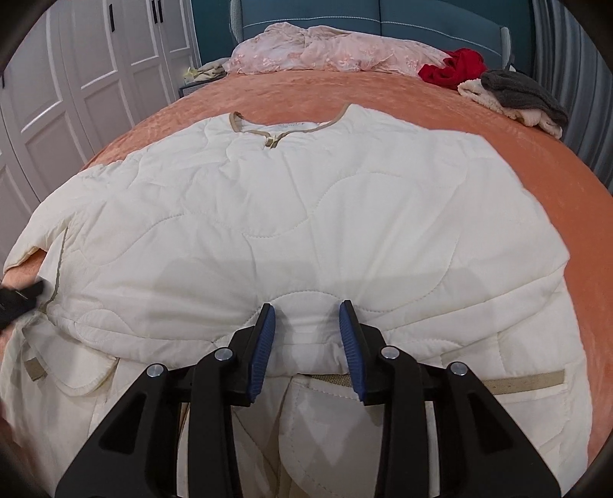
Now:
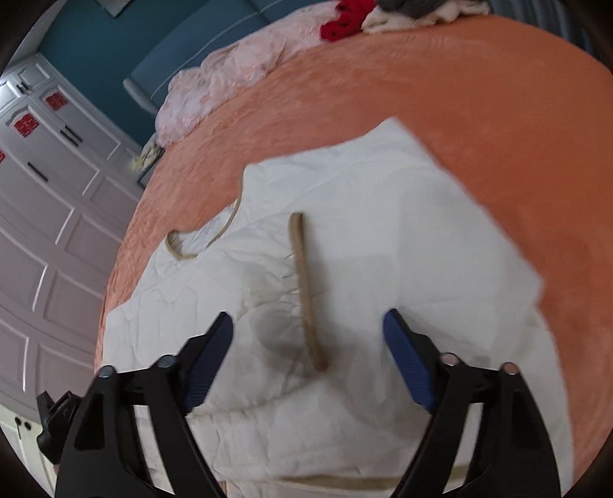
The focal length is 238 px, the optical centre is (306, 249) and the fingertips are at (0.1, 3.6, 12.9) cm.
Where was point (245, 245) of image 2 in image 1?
[343, 144]
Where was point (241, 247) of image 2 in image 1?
[338, 144]
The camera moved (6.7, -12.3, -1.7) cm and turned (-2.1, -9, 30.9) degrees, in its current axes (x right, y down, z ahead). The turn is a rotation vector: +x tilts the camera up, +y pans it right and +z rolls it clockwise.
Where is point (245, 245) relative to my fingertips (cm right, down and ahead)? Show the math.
Same point in image 1: (343, 144)
Lens distortion: too large to triangulate
Depth by eye ≈ 21.0 cm
Right of the camera = (x − centre x) × depth / focal length = (245 − 306) × 21.0 / 238 = -5.4 cm
Down from the camera = (y − centre y) × depth / focal length = (245 − 249) × 21.0 / 238 = -0.4 cm
From the fingertips = (right, down, depth) − fingertips = (-5.4, -0.4, 21.0) − (0.1, 3.6, 12.9) = (-5.5, -4.0, 8.1) cm
Would closing now pinch that exact spot? no
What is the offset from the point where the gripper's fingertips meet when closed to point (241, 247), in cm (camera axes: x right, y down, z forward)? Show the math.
Same point in image 1: (338, 144)
Lens distortion: too large to triangulate
Depth by eye ≈ 21.2 cm
Right of the camera = (x − centre x) × depth / focal length = (241 − 306) × 21.2 / 238 = -5.8 cm
Down from the camera = (y − centre y) × depth / focal length = (247 − 249) × 21.2 / 238 = -0.2 cm
From the fingertips = (right, down, depth) − fingertips = (-5.8, -0.2, 21.2) − (0.1, 3.6, 12.9) = (-5.9, -3.8, 8.3) cm
Would closing now pinch that exact spot? no
